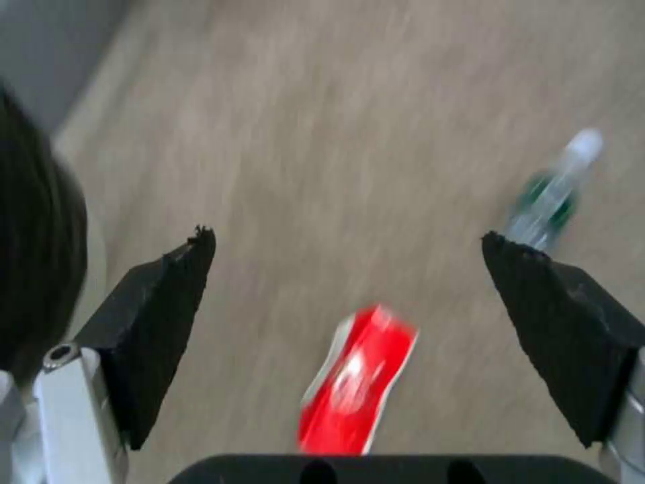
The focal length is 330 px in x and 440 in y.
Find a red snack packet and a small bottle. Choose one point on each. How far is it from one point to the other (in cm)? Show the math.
Red snack packet: pixel (343, 400), depth ≈ 37.2 cm
Small bottle: pixel (545, 207), depth ≈ 40.1 cm
Gap in the image plane ≈ 30.2 cm
Depth gap = 40.1 - 37.2 = 2.9 cm
Straight-line distance = sqrt(gap in the image plane^2 + depth gap^2) = sqrt(30.2^2 + 2.9^2) = 30.3 cm
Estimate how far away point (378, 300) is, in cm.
45.2
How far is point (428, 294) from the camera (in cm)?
44.4
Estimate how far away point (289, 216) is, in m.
0.528
